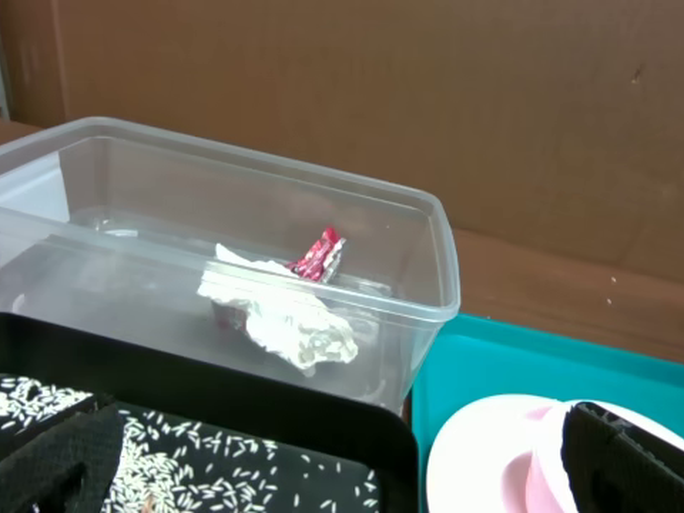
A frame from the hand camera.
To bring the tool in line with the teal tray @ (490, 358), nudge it right.
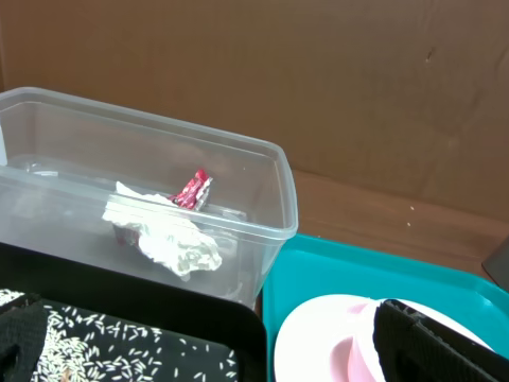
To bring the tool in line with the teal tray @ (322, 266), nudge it right.
